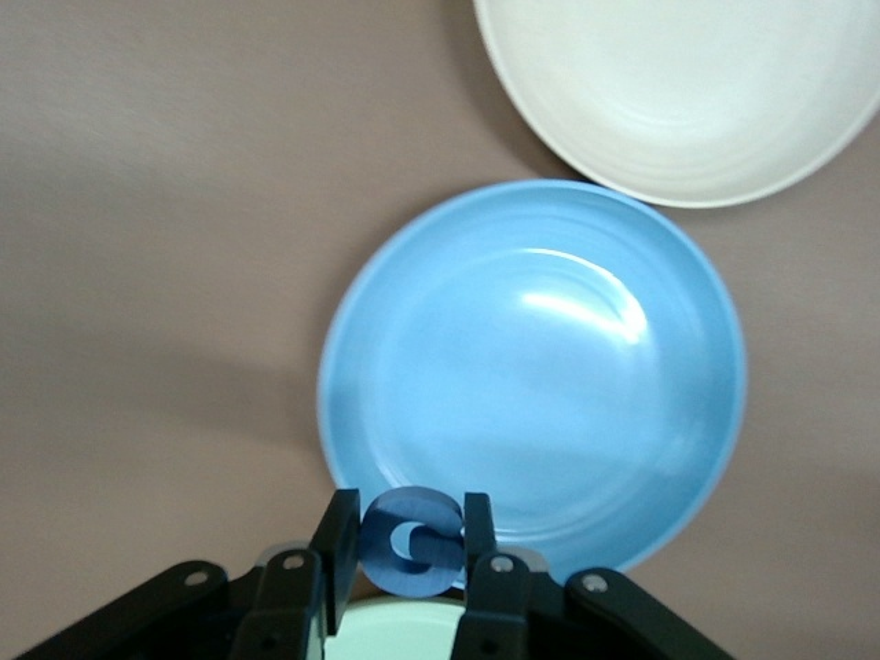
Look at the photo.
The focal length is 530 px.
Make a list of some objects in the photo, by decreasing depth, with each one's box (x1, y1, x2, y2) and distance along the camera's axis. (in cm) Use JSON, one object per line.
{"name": "light green plate", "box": [324, 598, 465, 660], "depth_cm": 27.4}
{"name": "blue plate", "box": [319, 180, 747, 582], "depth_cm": 26.2}
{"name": "white plate", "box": [476, 0, 880, 208], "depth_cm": 24.7}

